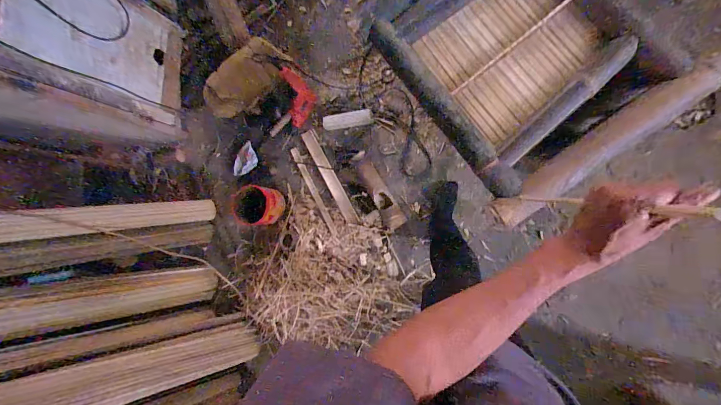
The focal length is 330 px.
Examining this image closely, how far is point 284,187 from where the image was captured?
4.174 feet

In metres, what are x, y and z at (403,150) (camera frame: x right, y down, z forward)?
(0.155, -0.190, 1.217)

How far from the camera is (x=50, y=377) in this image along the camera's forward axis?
0.97m

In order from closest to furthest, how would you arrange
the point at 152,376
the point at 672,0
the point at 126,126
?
the point at 672,0
the point at 126,126
the point at 152,376

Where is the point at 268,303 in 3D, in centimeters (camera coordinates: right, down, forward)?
(-33.5, 36.4, 120.0)

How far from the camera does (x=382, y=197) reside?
121.4 cm

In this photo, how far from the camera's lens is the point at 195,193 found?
141.1 centimetres

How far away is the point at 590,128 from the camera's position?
68.0cm

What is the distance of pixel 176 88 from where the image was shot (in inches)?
49.34

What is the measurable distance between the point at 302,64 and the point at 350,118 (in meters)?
0.28

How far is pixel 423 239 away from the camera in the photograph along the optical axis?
120.5cm

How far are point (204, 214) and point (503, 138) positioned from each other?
1.39m

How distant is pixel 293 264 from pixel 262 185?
32.6cm

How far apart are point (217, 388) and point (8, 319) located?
2.609 ft

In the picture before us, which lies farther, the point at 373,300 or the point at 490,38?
the point at 373,300

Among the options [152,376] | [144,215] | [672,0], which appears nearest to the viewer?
[672,0]

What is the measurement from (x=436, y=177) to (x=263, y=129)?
2.231 ft

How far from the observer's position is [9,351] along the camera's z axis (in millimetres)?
1084

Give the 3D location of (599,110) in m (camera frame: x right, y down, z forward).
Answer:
(0.479, -0.184, 0.674)

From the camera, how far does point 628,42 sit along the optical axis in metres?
0.66

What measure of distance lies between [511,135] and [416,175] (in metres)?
0.51

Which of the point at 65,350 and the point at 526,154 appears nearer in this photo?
the point at 526,154
